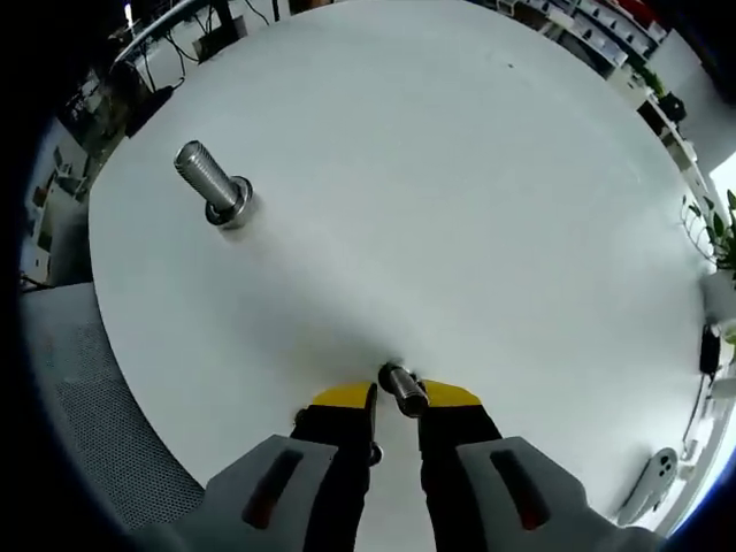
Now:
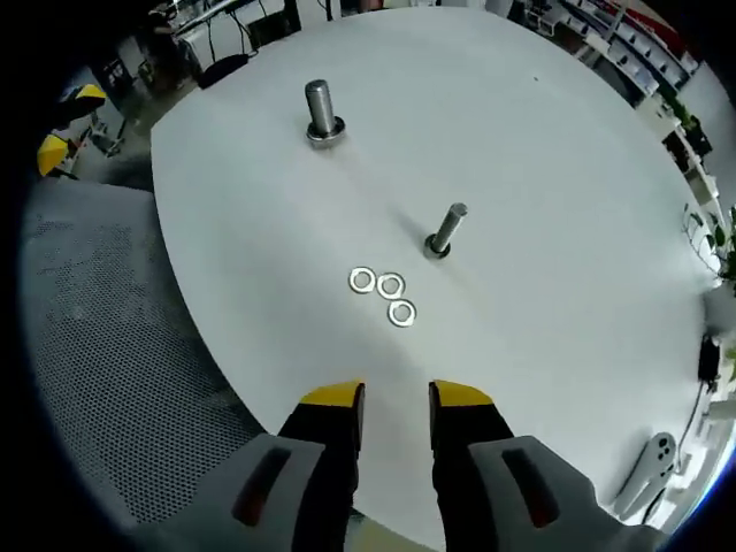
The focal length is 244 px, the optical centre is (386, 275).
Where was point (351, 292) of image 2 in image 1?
hidden
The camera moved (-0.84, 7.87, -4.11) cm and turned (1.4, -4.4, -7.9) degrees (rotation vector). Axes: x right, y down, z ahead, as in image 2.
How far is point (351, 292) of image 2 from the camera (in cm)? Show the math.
In image 1: hidden, so can't triangulate
Depth by eye ≈ 16.7 cm
